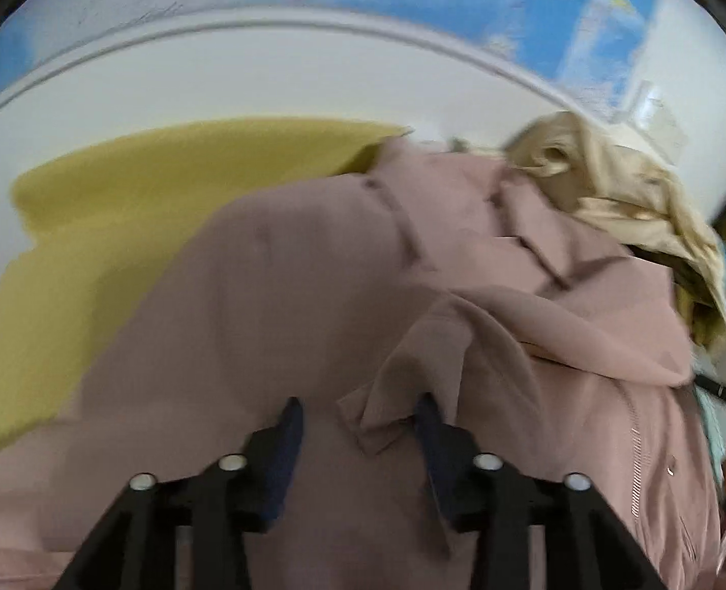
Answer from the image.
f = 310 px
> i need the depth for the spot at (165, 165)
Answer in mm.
220 millimetres.
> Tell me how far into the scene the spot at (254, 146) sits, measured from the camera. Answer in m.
0.243 metres.
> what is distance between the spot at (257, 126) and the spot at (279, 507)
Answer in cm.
27.5 centimetres.
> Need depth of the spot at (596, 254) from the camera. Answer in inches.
9.2 inches.
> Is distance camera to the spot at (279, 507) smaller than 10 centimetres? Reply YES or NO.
YES.
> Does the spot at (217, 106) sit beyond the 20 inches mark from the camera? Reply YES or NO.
NO.
